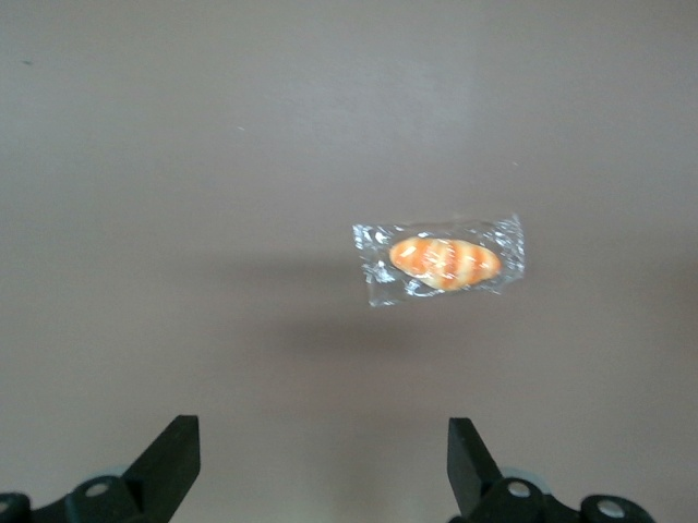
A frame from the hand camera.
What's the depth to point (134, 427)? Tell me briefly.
Measured from the camera, point (134, 427) is 0.581 m away.
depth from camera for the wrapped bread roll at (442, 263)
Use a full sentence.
Seen from the camera, the wrapped bread roll at (442, 263) lies at a depth of 0.497 m.
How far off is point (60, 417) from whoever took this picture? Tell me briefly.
From the lens, point (60, 417) is about 0.578 m away.
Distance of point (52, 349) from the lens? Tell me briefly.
The range from the camera to point (52, 349) is 0.558 m.
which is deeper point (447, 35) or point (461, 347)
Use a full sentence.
Between point (447, 35) and point (461, 347), the one lying at greater depth is point (461, 347).
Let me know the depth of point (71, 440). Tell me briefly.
Measured from the camera, point (71, 440) is 0.586 m away.
